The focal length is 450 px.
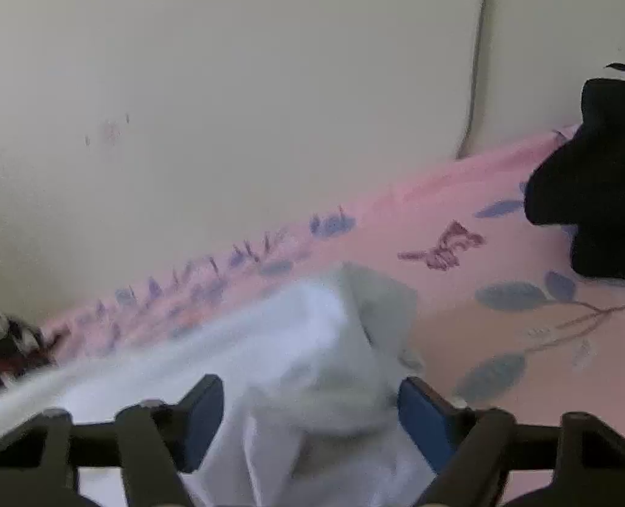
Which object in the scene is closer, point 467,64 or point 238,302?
point 467,64

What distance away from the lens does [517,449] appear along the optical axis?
0.079m

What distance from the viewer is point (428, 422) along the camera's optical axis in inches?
4.02

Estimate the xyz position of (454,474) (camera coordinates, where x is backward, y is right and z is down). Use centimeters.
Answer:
(-6.6, 2.4, 3.6)

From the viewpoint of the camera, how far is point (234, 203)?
517 mm

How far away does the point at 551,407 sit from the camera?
175mm

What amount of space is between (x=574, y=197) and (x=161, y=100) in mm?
416

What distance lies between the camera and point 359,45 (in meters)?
0.388

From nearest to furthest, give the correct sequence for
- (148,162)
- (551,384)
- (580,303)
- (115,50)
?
(551,384), (580,303), (115,50), (148,162)

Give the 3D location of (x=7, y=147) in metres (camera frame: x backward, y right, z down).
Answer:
(-0.548, -0.449, -0.164)

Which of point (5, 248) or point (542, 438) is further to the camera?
point (5, 248)

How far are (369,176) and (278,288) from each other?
148 mm

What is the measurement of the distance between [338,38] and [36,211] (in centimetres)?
51.3

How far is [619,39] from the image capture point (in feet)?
1.015

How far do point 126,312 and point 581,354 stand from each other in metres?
0.548

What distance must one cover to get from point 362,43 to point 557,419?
13.74 inches

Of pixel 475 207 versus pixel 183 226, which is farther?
pixel 183 226

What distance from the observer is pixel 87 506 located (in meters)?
0.052

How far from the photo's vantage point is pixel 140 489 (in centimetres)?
6.0

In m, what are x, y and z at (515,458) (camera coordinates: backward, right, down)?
(-0.079, 0.041, 0.041)

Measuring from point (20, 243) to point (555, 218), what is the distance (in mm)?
753

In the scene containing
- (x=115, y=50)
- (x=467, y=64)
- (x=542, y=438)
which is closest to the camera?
(x=542, y=438)

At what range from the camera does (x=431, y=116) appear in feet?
1.340
